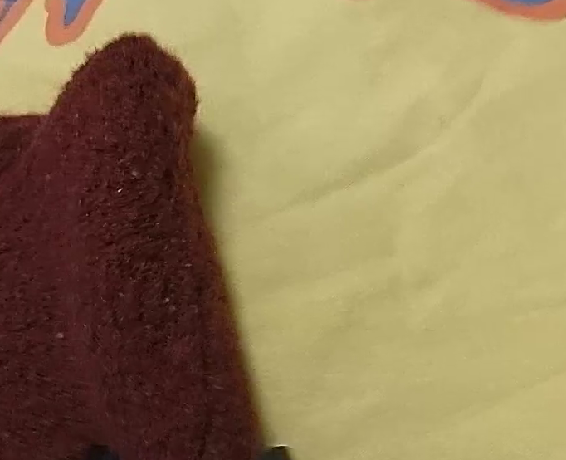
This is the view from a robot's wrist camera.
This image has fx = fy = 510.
Figure out whether the spot at pixel (226, 398) or the spot at pixel (7, 157) is nearer the camera.
1. the spot at pixel (226, 398)
2. the spot at pixel (7, 157)
Answer:
1.
In this picture, how far from the camera is the spot at pixel (422, 389)?
1. 6.3 cm
2. 25.3 cm
3. 3.1 cm
4. 12.6 cm
Answer:
4.
Is the spot at pixel (496, 128) farther from the camera than the spot at pixel (196, 436), or is it the other way around?
1. the spot at pixel (496, 128)
2. the spot at pixel (196, 436)
Answer:
1.
Tell me if the spot at pixel (313, 273) is beyond 30 cm from the camera.
1. Yes
2. No
Answer:
2.
Work out how far the spot at pixel (66, 304) is from the camera's viewpoint.
1. 11.5 cm
2. 7.2 cm
3. 18.1 cm
Answer:
1.
